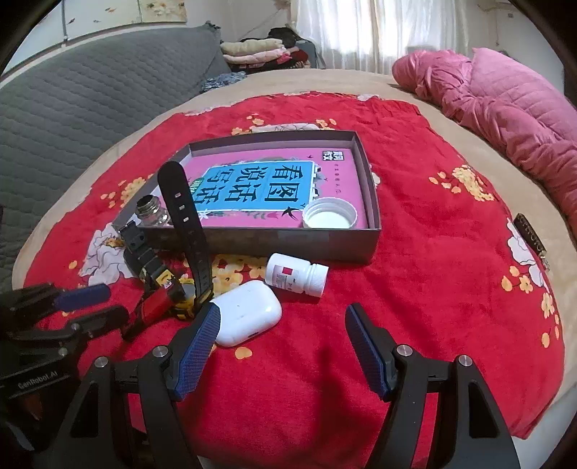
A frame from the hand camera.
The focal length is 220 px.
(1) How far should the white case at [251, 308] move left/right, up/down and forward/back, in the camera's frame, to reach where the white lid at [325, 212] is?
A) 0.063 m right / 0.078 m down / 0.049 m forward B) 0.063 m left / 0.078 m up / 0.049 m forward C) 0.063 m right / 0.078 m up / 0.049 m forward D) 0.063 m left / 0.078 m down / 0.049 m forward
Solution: C
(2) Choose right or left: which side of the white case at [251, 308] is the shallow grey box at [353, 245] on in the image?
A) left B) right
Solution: B
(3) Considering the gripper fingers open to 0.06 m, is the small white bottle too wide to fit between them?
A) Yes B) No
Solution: B
